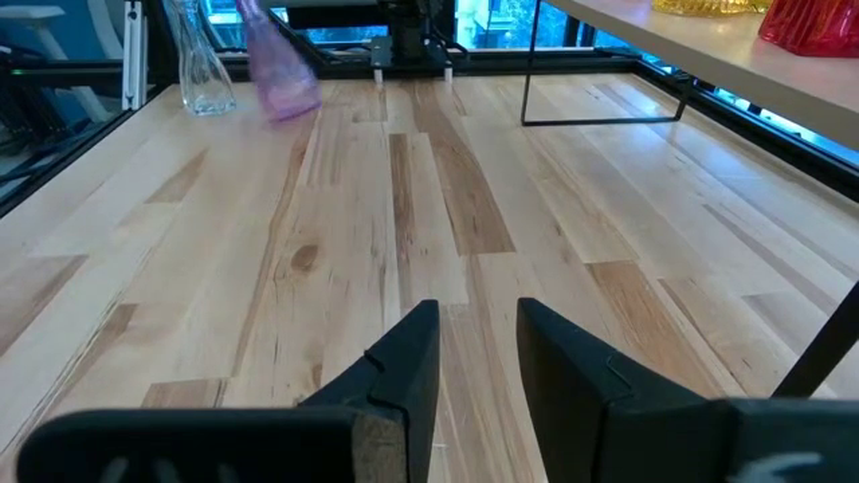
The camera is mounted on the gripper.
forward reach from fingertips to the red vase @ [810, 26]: 140 mm.
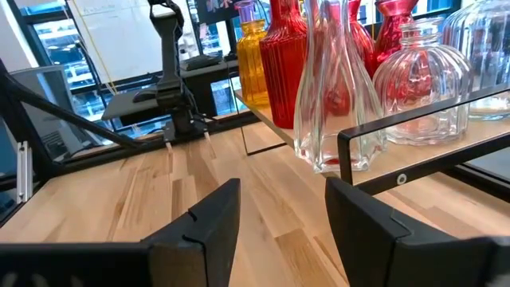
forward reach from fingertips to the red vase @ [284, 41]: 156 mm.
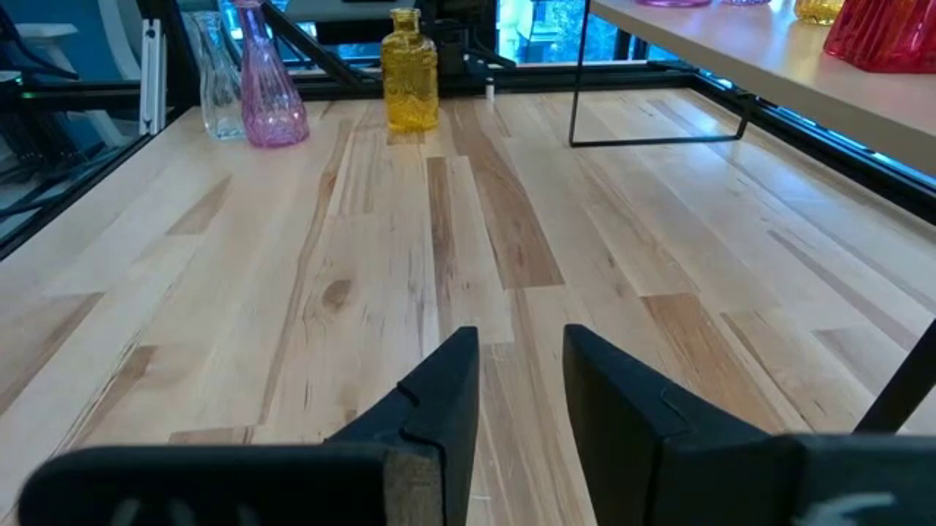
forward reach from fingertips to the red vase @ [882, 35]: 140 mm.
